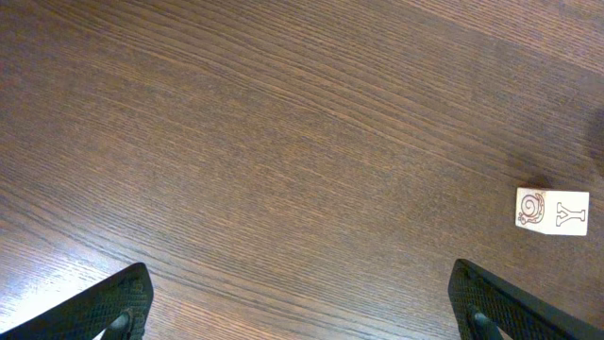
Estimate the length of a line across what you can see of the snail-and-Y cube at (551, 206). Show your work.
Actual size ≈ 3.1 cm
Endpoints: (550, 234), (553, 190)
Apparent size = √((553 - 550)² + (234 - 190)²) = 44 px
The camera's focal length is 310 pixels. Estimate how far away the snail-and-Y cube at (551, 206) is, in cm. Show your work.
Depth = focal length × actual size / apparent size = 310 × 3.1 / 44 = 21.8 cm
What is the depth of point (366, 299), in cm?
24.2
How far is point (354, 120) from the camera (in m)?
0.240
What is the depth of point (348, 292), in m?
0.242
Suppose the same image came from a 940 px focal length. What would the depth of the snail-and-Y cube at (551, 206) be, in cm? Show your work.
Depth = focal length × actual size / apparent size = 940 × 3.1 / 44 = 66.2 cm
